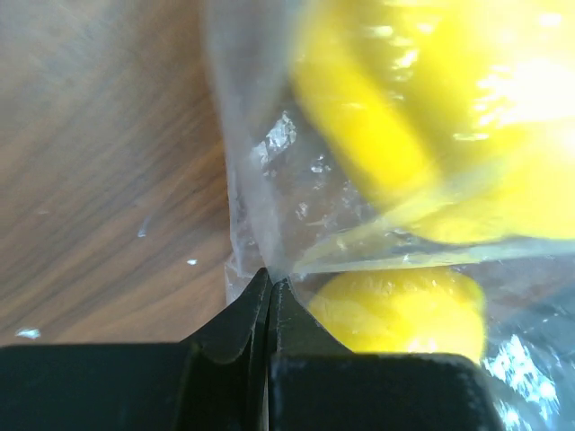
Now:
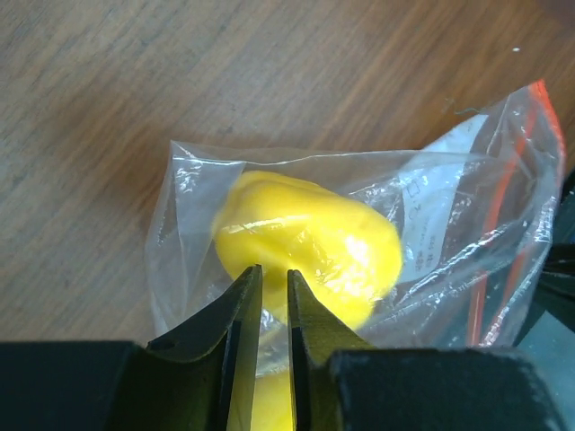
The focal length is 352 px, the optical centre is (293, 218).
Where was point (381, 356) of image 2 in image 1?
on the gripper
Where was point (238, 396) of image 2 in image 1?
on the gripper
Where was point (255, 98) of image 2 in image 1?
out of view
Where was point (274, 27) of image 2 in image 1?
out of view
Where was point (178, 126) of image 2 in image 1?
out of view
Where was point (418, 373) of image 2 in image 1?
on the gripper
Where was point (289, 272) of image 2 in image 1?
moved
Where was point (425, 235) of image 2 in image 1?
out of view
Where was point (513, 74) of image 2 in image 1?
out of view
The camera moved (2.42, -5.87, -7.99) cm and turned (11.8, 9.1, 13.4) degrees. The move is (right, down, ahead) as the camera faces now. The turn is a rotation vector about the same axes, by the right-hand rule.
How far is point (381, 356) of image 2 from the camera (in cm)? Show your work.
In image 1: it moves with the camera, so can't triangulate
Depth: about 3.3 cm
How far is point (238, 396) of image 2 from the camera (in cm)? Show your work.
In image 1: it moves with the camera, so can't triangulate
Depth: about 8.4 cm
